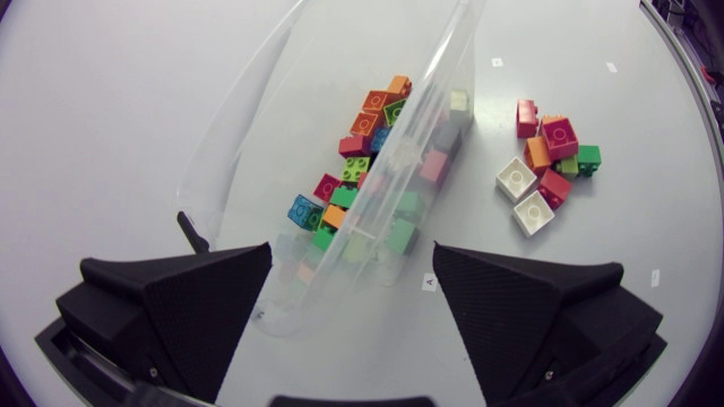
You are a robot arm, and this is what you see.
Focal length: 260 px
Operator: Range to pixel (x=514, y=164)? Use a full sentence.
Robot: From the viewpoint of this photo, pixel (x=514, y=164) is 21.8 centimetres away.
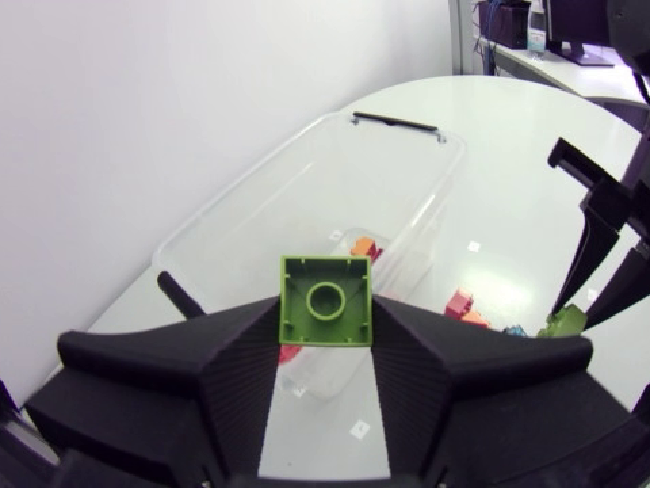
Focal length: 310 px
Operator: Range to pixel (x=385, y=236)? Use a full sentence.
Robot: From the viewpoint of this photo, pixel (x=385, y=236) is 44.6 centimetres away.
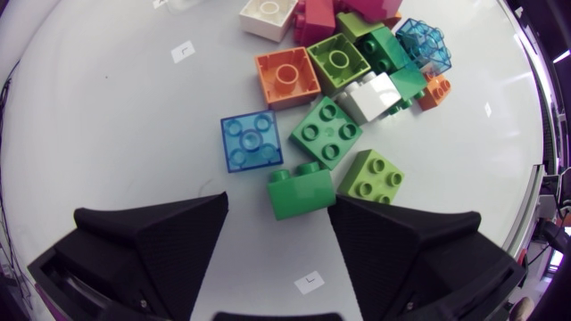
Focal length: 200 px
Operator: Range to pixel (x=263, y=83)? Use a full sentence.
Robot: From the viewpoint of this photo, pixel (x=263, y=83) is 10.8 centimetres away.
